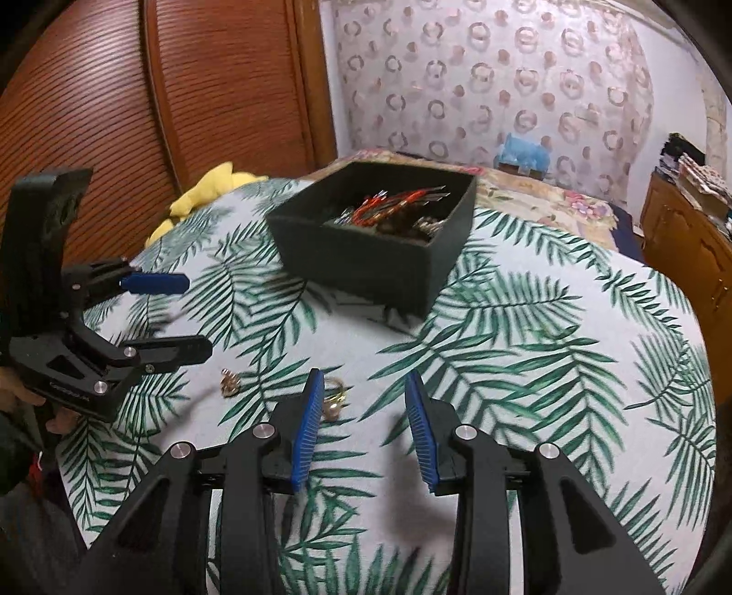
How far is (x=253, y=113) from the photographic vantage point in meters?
0.895

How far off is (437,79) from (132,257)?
2.036 meters

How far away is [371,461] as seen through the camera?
0.400 feet

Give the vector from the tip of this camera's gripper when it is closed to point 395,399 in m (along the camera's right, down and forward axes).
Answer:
(0.016, 0.012, 0.015)

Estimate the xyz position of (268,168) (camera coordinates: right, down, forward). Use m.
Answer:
(-0.427, -0.621, 1.089)

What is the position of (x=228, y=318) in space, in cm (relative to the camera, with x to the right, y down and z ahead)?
(-10.6, 0.7, 20.3)

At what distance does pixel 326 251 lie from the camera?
0.601 ft

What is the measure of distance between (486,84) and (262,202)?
1.881 metres

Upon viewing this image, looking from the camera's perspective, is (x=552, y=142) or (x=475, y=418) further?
(x=552, y=142)

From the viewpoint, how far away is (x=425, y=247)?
14.0 cm

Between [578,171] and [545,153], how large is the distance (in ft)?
0.892

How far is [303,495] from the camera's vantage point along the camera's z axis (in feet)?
0.367

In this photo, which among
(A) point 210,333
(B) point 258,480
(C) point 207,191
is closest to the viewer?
(B) point 258,480

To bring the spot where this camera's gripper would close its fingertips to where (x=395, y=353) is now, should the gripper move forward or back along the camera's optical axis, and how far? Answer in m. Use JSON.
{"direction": "forward", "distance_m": 0.036}

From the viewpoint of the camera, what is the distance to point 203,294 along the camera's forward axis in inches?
9.02

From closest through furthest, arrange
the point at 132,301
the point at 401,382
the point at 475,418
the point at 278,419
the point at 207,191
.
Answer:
1. the point at 278,419
2. the point at 475,418
3. the point at 401,382
4. the point at 132,301
5. the point at 207,191

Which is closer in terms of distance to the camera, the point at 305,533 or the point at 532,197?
the point at 305,533

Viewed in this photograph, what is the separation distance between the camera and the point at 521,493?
0.203 feet

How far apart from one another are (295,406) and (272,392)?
0.072 m

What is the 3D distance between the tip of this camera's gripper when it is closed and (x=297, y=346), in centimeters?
6.6

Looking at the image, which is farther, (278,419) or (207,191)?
(207,191)

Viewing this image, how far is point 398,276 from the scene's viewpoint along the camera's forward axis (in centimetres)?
16.4

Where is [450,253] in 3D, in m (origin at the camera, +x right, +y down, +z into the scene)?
(0.058, -0.037, 0.184)

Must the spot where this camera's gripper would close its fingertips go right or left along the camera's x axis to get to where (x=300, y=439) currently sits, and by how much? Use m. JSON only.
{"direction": "left", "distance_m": 0.020}

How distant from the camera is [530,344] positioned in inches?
6.08

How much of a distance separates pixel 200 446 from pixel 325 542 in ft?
0.298

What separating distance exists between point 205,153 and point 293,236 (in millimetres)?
960
